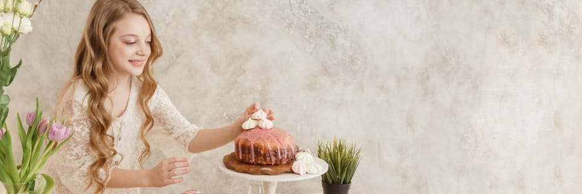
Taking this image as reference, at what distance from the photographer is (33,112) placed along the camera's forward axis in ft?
3.60

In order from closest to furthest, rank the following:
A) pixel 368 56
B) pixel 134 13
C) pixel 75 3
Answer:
pixel 134 13
pixel 75 3
pixel 368 56

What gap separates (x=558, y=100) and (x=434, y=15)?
77 centimetres

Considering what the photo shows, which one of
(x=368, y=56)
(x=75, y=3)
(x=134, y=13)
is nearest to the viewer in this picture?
(x=134, y=13)

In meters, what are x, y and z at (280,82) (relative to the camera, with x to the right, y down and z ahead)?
(-0.04, -0.05, 2.09)

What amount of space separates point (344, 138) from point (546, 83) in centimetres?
101

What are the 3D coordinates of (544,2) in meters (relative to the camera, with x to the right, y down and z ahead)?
(1.11, -0.41, 2.39)

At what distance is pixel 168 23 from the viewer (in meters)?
1.91

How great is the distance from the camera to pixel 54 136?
3.49 ft

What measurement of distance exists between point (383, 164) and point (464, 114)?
42cm

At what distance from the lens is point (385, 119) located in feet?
7.49

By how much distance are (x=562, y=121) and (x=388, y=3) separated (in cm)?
106

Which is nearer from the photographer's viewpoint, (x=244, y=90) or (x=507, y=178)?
(x=244, y=90)

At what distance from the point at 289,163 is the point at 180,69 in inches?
26.4

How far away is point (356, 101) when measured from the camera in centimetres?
222

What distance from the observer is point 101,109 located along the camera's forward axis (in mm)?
1470

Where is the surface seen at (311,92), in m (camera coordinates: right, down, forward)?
(0.08, -0.02, 2.15)

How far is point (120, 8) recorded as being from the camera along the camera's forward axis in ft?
4.78

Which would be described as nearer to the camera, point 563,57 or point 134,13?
point 134,13

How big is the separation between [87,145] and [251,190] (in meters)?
0.45

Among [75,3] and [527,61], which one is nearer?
[75,3]

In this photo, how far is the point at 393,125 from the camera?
230 cm

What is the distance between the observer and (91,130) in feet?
4.79
